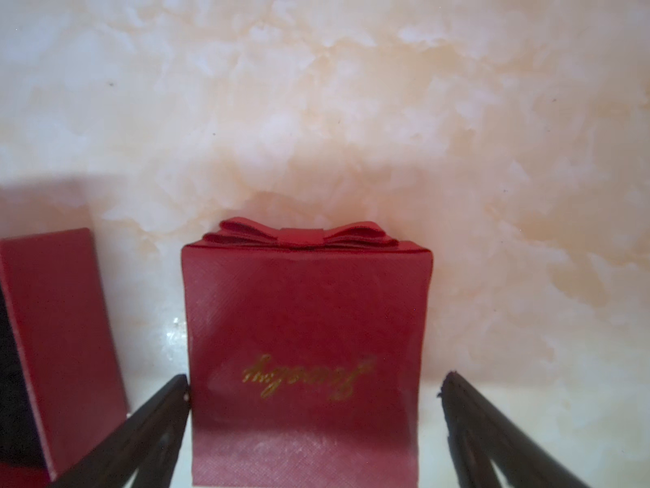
To line the hand up with the lid at 304,321, how far left or right, and how far up or down? Measure in centimeters. Just the number. Count right and down as positive.
-0.4, -2.4
I need the approach-axis distance from the fingertips to the lid at 304,321. Measure in centimeters. Just the number.
0.7
